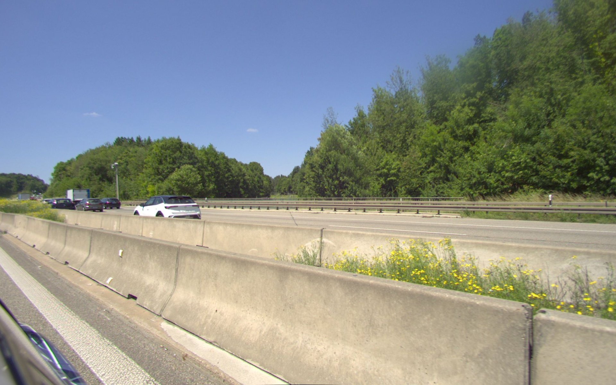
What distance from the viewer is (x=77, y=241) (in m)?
6.68

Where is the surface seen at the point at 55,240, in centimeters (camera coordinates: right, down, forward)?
(-623, 119, 803)

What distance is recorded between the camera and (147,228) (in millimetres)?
9410

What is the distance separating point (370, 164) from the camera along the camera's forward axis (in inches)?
1468

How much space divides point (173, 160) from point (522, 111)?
1979 inches

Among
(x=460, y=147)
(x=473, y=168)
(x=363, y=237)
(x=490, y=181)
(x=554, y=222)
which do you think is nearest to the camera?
(x=363, y=237)

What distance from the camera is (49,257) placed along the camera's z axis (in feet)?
25.1

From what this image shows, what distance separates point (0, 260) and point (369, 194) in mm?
28220

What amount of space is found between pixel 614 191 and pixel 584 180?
1499mm

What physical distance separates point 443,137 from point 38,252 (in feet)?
107

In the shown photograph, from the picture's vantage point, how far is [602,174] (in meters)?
19.3

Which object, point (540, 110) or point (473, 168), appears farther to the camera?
point (473, 168)

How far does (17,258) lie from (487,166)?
2913 cm

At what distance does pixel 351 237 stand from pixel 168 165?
51704 millimetres

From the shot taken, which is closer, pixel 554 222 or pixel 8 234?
pixel 8 234

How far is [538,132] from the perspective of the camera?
79.2 ft

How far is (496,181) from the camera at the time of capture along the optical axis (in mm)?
25957

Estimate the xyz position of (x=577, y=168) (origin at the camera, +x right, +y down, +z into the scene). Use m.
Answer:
(17.76, -1.43, 20.69)

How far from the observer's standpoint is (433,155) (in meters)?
34.5

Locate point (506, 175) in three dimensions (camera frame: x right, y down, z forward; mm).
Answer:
(16223, -1241, 25516)

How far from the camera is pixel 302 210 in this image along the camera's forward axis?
2844cm

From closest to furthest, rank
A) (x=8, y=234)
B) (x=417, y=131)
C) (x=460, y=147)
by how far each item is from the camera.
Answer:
(x=8, y=234) < (x=460, y=147) < (x=417, y=131)

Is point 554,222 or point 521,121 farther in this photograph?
point 521,121
